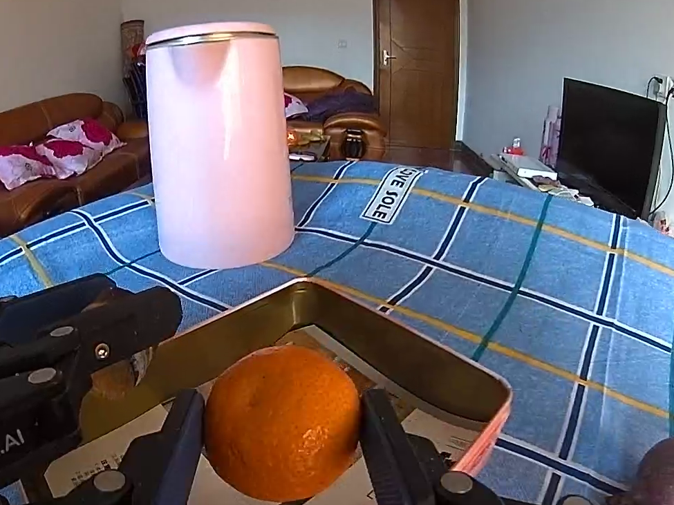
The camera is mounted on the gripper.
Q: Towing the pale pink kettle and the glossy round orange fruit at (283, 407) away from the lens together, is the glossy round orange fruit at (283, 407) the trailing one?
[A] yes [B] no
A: A
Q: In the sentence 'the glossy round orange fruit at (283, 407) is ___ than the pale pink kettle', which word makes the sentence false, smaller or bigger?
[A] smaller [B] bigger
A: B
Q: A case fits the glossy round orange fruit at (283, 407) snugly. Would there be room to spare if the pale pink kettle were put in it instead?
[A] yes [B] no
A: B
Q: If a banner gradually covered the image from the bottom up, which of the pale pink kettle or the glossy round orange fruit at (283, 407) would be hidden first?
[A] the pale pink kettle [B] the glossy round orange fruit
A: B
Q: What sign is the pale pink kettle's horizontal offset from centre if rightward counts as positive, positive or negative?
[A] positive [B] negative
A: B
